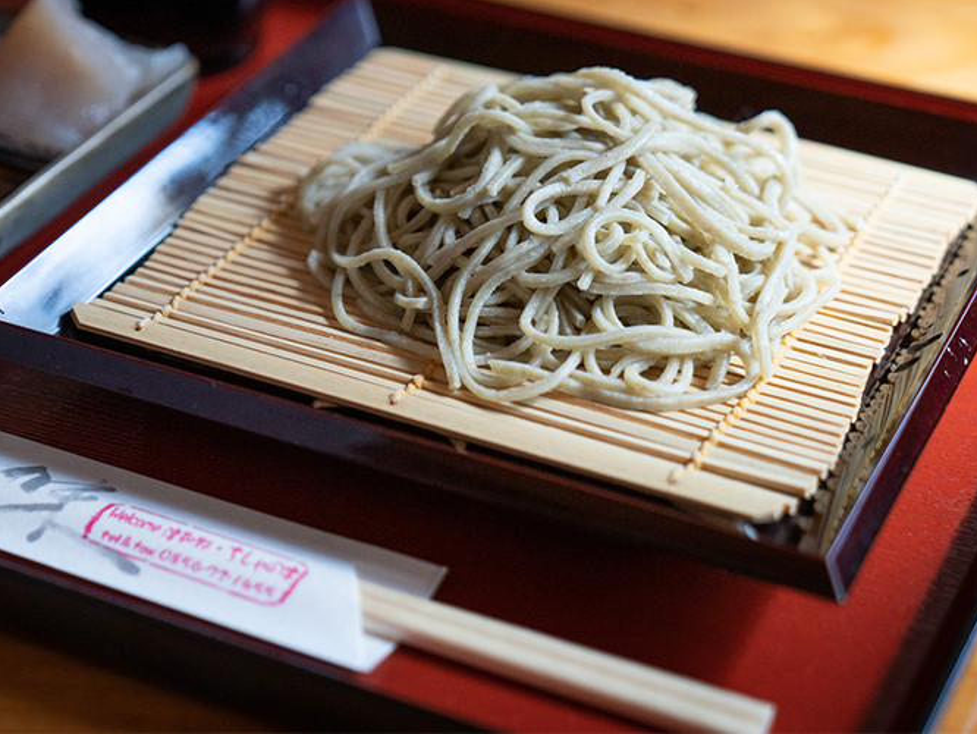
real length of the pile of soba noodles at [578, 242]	13 cm.
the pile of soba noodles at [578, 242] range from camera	49 cm.
